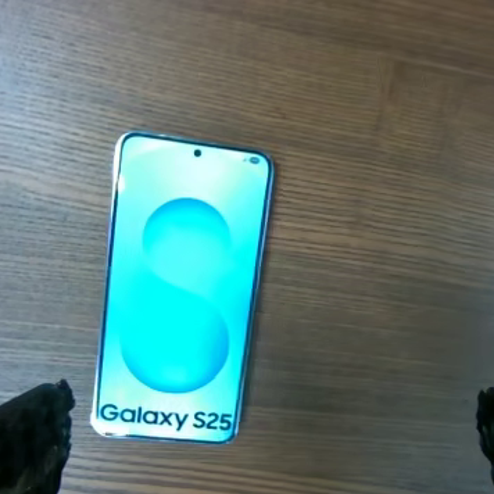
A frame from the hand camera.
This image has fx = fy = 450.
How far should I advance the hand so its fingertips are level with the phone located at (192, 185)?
Close to 125mm.
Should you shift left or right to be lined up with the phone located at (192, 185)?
Left, no doubt.
